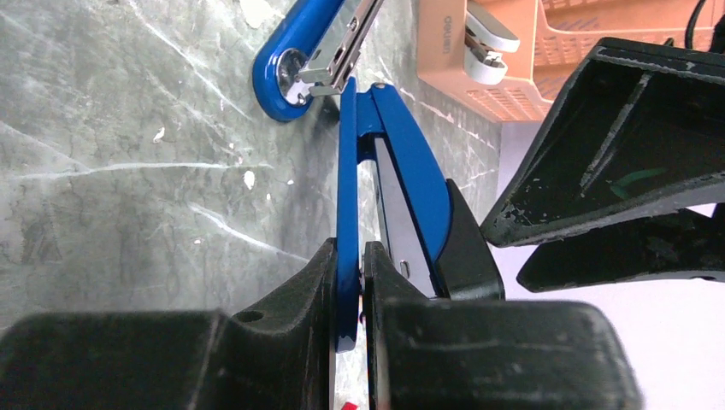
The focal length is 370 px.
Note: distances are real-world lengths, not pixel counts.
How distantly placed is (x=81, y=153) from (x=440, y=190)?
0.130m

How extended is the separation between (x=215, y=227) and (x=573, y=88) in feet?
0.515

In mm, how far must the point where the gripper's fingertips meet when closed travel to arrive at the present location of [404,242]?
21

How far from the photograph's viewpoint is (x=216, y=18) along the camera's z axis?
15.5cm

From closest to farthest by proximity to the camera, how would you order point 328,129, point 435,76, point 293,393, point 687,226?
1. point 293,393
2. point 687,226
3. point 328,129
4. point 435,76

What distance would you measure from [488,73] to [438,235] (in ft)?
0.648

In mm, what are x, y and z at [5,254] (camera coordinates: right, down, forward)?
(-102, 15, 103)

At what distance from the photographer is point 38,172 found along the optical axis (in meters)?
0.108

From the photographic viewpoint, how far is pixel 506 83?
0.345 meters

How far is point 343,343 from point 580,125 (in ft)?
0.399

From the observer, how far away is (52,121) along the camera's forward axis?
0.110 m

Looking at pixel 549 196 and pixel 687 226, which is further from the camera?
pixel 687 226

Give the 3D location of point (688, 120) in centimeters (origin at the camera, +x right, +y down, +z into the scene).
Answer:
(10.9, -2.8, 12.5)

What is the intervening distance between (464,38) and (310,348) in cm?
30.4

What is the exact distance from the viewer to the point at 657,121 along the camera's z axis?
130 millimetres

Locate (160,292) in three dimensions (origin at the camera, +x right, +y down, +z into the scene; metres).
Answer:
(-0.081, 0.035, 0.142)

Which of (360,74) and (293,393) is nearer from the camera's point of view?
(293,393)

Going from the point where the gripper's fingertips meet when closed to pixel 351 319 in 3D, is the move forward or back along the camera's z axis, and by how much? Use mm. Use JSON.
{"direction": "back", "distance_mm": 29}

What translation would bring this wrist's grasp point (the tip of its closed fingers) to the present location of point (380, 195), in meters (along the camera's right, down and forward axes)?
(0.011, -0.022, 0.024)

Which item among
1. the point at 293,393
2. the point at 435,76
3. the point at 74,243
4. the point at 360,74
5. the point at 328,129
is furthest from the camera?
the point at 435,76

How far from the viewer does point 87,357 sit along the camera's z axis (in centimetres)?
3.1

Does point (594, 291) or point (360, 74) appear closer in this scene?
point (360, 74)

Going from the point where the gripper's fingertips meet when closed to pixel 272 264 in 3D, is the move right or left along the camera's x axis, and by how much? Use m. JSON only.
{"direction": "left", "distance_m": 0.045}

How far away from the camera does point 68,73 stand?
0.369 ft

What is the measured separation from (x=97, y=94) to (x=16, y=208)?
0.042 m

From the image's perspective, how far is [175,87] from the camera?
0.142 metres

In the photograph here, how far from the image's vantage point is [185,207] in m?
0.149
